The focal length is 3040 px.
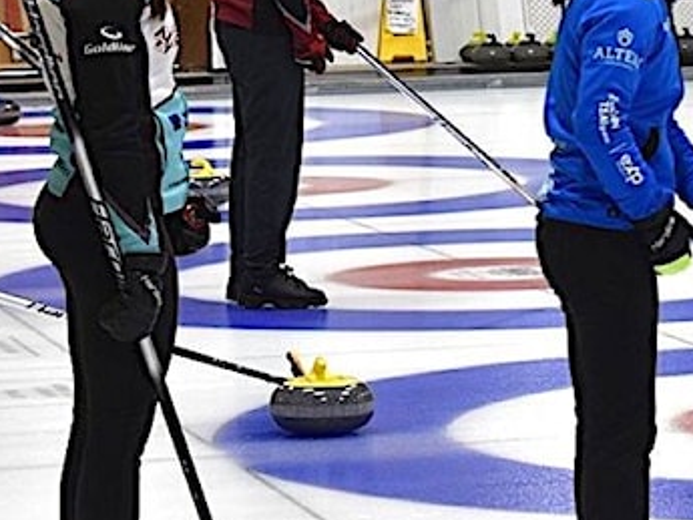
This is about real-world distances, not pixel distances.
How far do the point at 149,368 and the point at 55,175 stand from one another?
381 millimetres

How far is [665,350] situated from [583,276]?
162 inches

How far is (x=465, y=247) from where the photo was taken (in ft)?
41.3

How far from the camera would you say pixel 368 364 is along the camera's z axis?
30.8 feet

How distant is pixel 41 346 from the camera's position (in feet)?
33.0

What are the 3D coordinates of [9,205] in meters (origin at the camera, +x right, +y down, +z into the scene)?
(-1.61, -0.26, 14.65)

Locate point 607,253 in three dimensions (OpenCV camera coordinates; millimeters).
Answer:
(470, -11, 5472)

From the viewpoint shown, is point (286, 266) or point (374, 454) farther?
point (286, 266)

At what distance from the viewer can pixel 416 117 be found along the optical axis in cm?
2016

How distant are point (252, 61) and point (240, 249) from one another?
729mm

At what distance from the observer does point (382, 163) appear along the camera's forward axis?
16.7 metres

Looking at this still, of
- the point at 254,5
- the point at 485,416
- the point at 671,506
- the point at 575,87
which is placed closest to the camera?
the point at 575,87

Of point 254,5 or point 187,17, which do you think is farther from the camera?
point 187,17

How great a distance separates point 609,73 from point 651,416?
2.20 ft

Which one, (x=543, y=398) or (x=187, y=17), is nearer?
(x=543, y=398)

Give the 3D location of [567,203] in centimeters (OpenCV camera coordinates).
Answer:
(40, -10, 550)

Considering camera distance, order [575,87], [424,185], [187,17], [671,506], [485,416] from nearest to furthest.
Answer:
[575,87] → [671,506] → [485,416] → [424,185] → [187,17]

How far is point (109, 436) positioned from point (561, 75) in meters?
1.05

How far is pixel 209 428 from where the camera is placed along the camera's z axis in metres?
8.27

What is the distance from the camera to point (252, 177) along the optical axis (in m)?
10.5

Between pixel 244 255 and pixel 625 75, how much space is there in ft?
17.8

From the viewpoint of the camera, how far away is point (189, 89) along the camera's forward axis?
23.3 m

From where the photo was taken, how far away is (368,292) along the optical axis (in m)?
11.2
